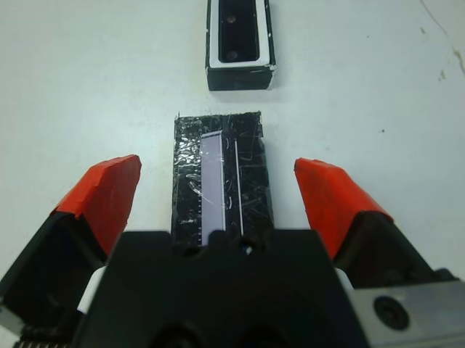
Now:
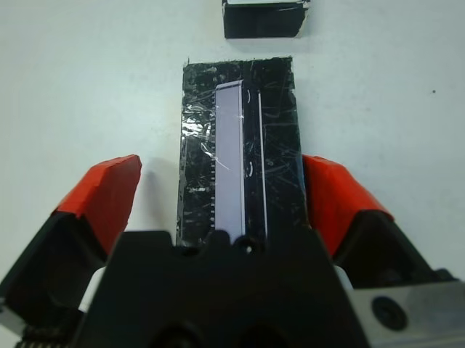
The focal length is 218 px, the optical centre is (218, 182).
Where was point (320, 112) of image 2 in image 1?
[288, 150]
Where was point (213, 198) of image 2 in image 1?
[200, 228]
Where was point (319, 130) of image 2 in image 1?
[287, 165]
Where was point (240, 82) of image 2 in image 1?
[220, 132]
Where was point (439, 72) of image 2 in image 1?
[386, 114]
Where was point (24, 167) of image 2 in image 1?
[34, 203]
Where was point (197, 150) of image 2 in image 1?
[186, 188]
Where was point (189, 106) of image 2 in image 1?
[179, 152]
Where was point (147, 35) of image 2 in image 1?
[143, 88]
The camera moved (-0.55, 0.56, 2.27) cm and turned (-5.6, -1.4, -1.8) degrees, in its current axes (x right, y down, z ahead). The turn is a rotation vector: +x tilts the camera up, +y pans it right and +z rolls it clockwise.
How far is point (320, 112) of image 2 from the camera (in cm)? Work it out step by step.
In image 1: (288, 150)
Lens distortion: small
Corrected for the turn = (288, 150) rotated by (5.6, 1.4, 1.8) degrees = (297, 130)
Disparity in x = 297 - 320 = -23 px
Pixels from centre = 297 - 218 = 79 px
Depth = (focal length * move right - pixels from centre * move ahead) / disparity = (218 * (-0.55) - 79 * 2.27) / (-23) = (-119.9 - 179.33) / (-23) = -299.23 / (-23) = 13.0 cm
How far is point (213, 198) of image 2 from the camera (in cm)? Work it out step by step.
In image 1: (200, 228)
Lens distortion: small
Corrected for the turn = (200, 228) rotated by (5.6, 1.4, 1.8) degrees = (205, 206)
Disparity in x = 205 - 213 = -8 px, too small to triangulate
Depth by eye: about 9.2 cm
